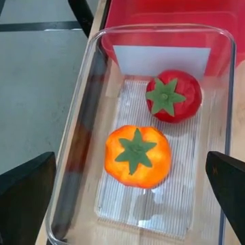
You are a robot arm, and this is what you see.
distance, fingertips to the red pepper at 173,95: 16.1 cm
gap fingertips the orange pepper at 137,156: 13.5 cm
